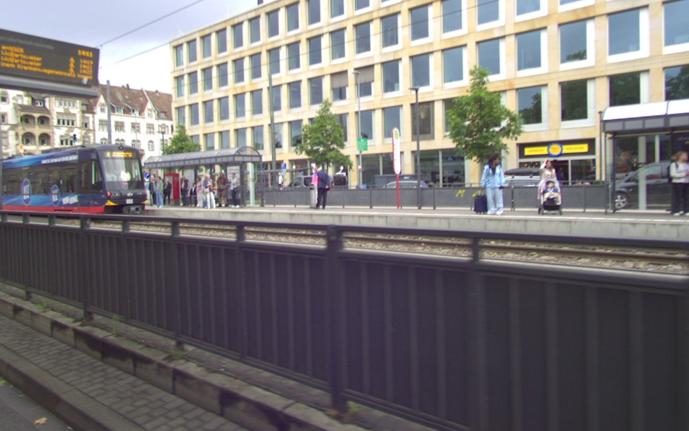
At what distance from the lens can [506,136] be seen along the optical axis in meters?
34.5

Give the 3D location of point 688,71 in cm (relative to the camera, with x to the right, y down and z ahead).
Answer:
(4178, -1714, 6172)

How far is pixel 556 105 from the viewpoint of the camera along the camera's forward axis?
32521 millimetres

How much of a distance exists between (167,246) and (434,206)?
12110 mm

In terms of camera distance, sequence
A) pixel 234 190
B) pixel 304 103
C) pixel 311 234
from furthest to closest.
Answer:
pixel 304 103, pixel 234 190, pixel 311 234

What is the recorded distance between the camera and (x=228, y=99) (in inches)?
2019

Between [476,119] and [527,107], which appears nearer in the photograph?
[476,119]

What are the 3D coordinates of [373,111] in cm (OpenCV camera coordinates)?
(241, -868, 4102)

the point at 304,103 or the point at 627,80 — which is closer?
the point at 304,103

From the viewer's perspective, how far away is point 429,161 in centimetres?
4667

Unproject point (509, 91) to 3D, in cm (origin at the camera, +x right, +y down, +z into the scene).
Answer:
(1147, -848, 3420)

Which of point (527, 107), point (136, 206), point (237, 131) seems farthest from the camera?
point (237, 131)

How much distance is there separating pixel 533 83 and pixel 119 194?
27.3 m

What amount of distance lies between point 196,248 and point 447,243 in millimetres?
5707

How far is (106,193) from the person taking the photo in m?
19.9

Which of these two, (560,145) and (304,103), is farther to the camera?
(304,103)

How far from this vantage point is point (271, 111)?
40958mm

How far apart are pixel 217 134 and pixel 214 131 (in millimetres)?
581

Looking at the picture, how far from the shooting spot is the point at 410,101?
38.5 meters

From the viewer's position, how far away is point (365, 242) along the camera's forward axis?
40.5 ft

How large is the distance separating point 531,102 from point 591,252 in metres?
33.0

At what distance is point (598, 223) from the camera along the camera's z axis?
37.6 feet

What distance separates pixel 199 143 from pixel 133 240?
47851mm
